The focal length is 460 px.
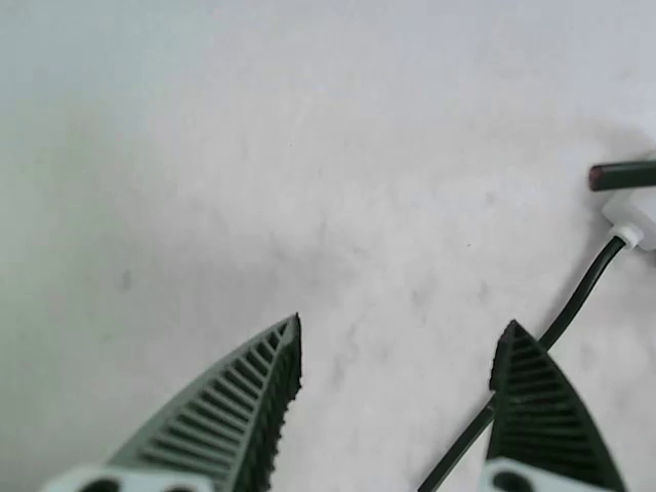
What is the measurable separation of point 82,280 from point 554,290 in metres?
0.21

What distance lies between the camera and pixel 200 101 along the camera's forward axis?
0.773 feet

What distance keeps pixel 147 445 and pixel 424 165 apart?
0.18m

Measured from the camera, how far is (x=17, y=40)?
24.8 cm

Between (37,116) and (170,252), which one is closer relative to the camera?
(170,252)

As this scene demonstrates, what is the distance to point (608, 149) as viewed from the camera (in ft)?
0.74

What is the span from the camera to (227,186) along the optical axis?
222 millimetres

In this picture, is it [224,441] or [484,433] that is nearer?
[224,441]

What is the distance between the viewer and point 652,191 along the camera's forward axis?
0.648ft

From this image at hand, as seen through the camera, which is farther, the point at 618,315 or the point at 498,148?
the point at 498,148

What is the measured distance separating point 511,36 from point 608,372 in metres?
0.17

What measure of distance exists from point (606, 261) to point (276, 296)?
145mm

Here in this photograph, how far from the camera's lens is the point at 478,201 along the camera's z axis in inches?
8.58

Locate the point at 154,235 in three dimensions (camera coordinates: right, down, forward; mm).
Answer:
(-80, -5, 215)

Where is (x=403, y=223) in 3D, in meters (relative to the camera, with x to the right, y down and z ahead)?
(0.035, -0.010, 0.215)

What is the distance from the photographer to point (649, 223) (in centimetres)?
19.4

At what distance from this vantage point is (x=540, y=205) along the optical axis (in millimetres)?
217

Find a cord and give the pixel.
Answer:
[574, 296]
